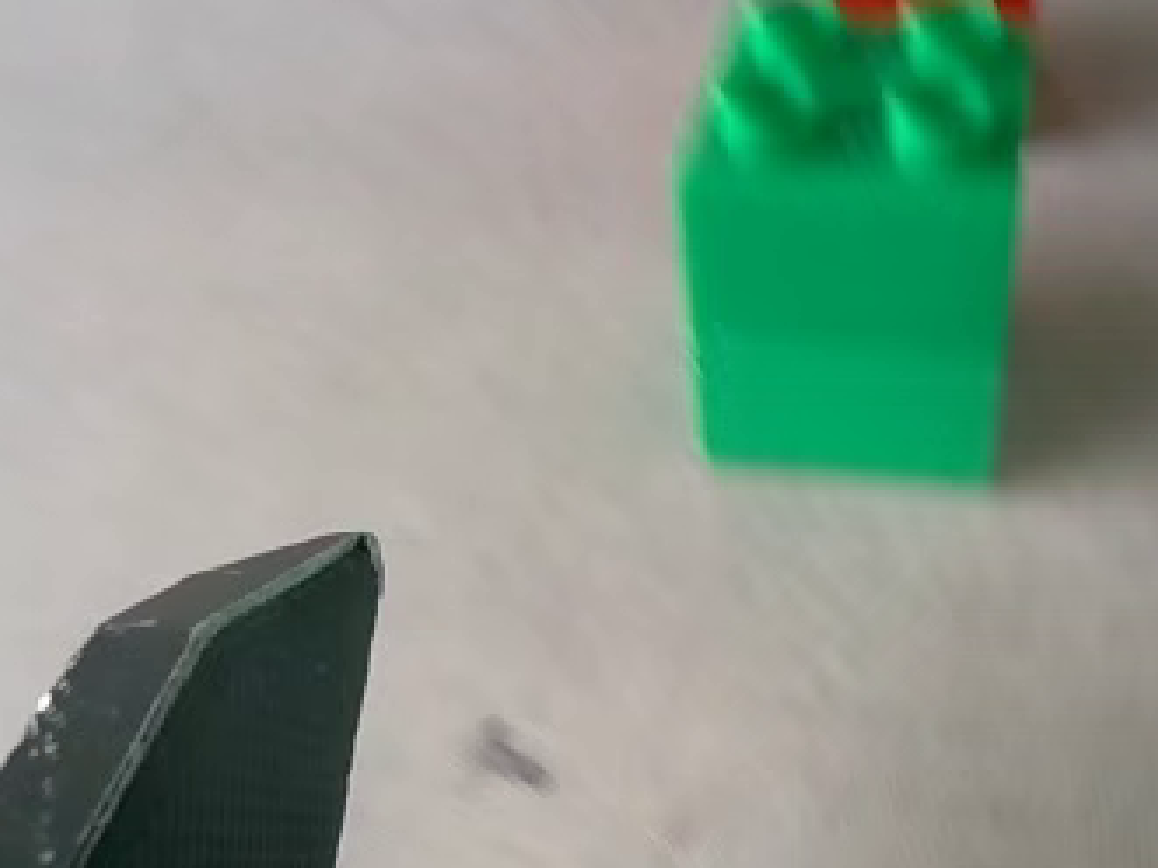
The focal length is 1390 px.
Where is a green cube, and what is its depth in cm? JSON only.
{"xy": [855, 155], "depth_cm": 16.0}
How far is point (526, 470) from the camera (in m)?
0.186
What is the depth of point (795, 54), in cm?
16.7
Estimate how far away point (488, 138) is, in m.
0.236
